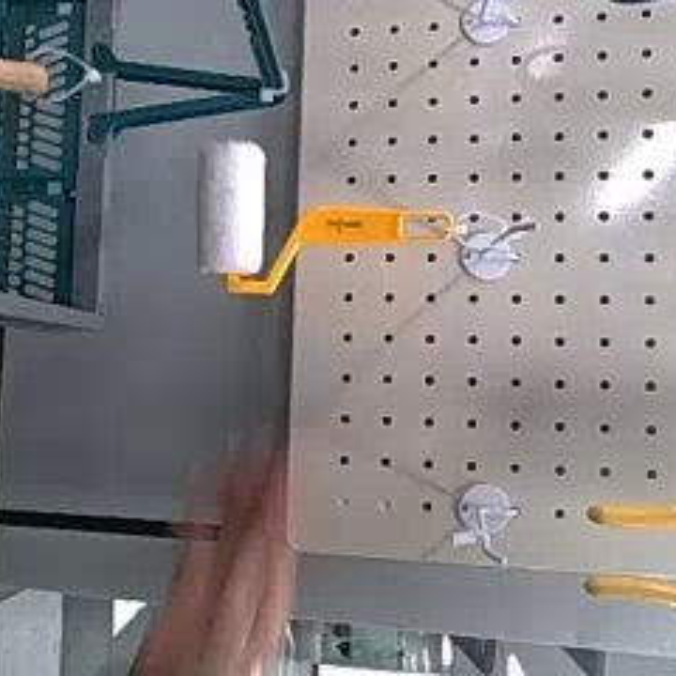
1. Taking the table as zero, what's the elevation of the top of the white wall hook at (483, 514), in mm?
95
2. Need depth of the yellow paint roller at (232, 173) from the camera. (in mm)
359
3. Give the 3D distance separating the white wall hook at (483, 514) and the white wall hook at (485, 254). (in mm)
178
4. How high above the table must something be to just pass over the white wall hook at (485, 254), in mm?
33
